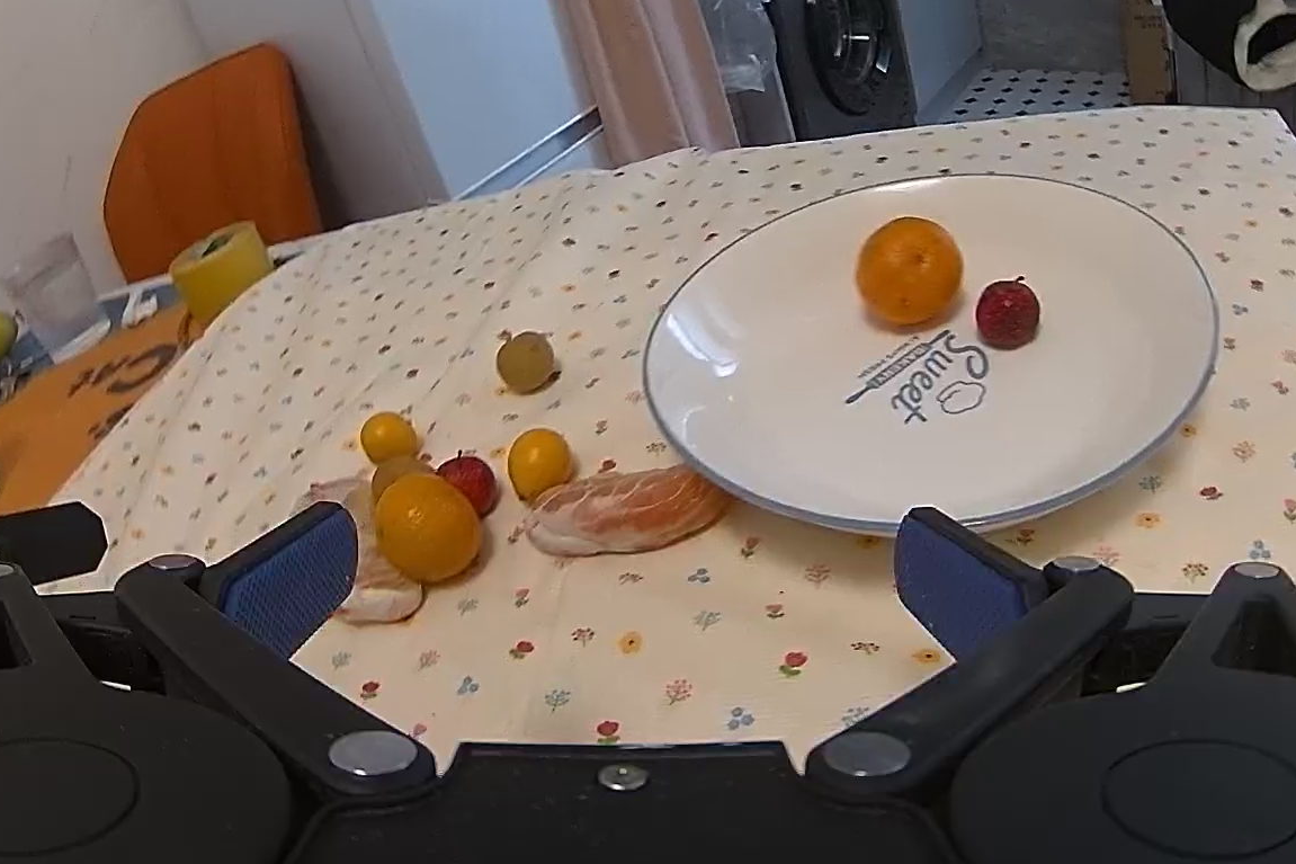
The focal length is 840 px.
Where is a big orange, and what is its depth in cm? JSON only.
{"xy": [908, 270], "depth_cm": 30.8}
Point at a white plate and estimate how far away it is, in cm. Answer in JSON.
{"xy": [832, 418], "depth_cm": 29.6}
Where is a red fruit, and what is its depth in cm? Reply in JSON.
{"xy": [1007, 315], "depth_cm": 28.9}
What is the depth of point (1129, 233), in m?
0.28
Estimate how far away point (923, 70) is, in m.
2.18
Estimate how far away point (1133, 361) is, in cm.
25.2
